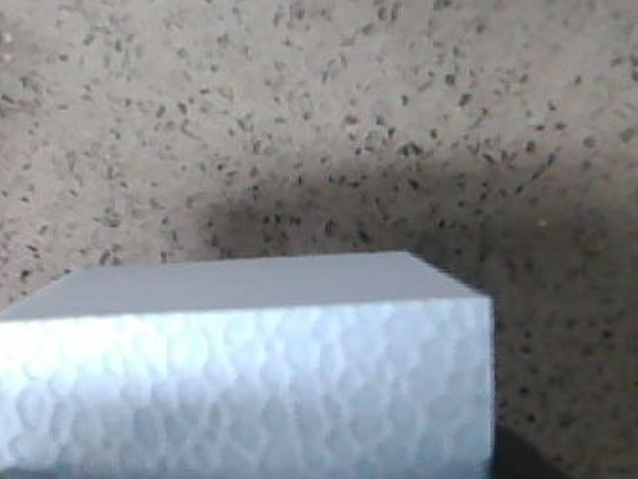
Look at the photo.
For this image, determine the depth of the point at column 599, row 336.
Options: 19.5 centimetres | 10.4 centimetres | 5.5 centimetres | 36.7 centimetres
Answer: 19.5 centimetres
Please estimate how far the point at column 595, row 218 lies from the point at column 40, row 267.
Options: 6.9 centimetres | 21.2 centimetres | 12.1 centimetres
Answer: 12.1 centimetres
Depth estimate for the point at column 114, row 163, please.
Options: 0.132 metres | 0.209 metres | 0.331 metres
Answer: 0.209 metres
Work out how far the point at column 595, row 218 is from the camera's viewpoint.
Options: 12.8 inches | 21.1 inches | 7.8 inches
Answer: 7.8 inches
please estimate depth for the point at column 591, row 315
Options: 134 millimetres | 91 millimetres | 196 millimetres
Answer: 196 millimetres
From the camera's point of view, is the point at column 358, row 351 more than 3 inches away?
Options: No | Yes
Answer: Yes
